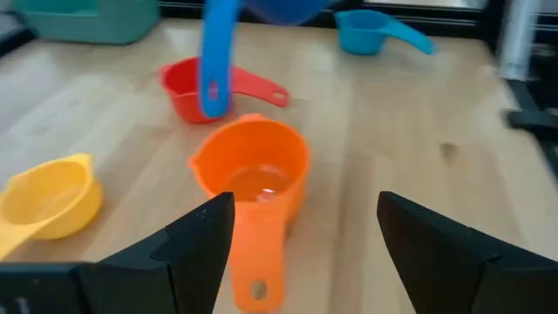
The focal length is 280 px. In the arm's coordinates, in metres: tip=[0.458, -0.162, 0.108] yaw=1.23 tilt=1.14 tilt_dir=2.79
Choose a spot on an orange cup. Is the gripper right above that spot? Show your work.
Orange cup: pixel (250, 161)
Spot straight below the gripper: (295, 305)
Gap right in the image: about -0.036 m
Gap up in the image: about 0.108 m
Image right, in the arm's axes = (cos(yaw), sin(yaw)) = (cos(1.23), sin(1.23)) = (0.334, 0.942)
Image up, in the arm's axes = (-sin(yaw), cos(yaw)) = (-0.942, 0.334)
Move = gap right * image right + gap up * image up = -0.036 * (0.334, 0.942) + 0.108 * (-0.942, 0.334) = (-0.114, 0.002) m
Target = tip + move = (0.458, -0.162) + (-0.114, 0.002) = (0.344, -0.160) m
Distance to move = sqrt((-0.114)^2 + 0.002^2) = 0.114 m
Lined up (within 0.02 m)? 0.114 >= 0.02, so no
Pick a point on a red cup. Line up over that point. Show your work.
Red cup: pixel (179, 73)
Spot straight below the gripper: (295, 305)
Gap right in the image: about -0.124 m
Gap up in the image: about 0.228 m
Image right, in the arm's axes = (cos(yaw), sin(yaw)) = (cos(1.23), sin(1.23)) = (0.334, 0.942)
Image up, in the arm's axes = (-sin(yaw), cos(yaw)) = (-0.942, 0.334)
Move = gap right * image right + gap up * image up = -0.124 * (0.334, 0.942) + 0.228 * (-0.942, 0.334) = (-0.256, -0.041) m
Target = tip + move = (0.458, -0.162) + (-0.256, -0.041) = (0.202, -0.203) m
Distance to move = sqrt((-0.256)^2 + (-0.041)^2) = 0.259 m
Already lined up (within 0.02 m)? 0.259 >= 0.02, so no
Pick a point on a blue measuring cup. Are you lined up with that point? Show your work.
Blue measuring cup: pixel (367, 25)
Spot straight below the gripper: (295, 305)
Gap right in the image: about 0.114 m
Gap up in the image: about 0.355 m
Image right, in the arm's axes = (cos(yaw), sin(yaw)) = (cos(1.23), sin(1.23)) = (0.334, 0.942)
Image up, in the arm's axes = (-sin(yaw), cos(yaw)) = (-0.942, 0.334)
Move = gap right * image right + gap up * image up = 0.114 * (0.334, 0.942) + 0.355 * (-0.942, 0.334) = (-0.296, 0.226) m
Target = tip + move = (0.458, -0.162) + (-0.296, 0.226) = (0.162, 0.064) m
Distance to move = sqrt((-0.296)^2 + 0.226^2) = 0.372 m
Lined up (within 0.02 m)? 0.372 >= 0.02, so no
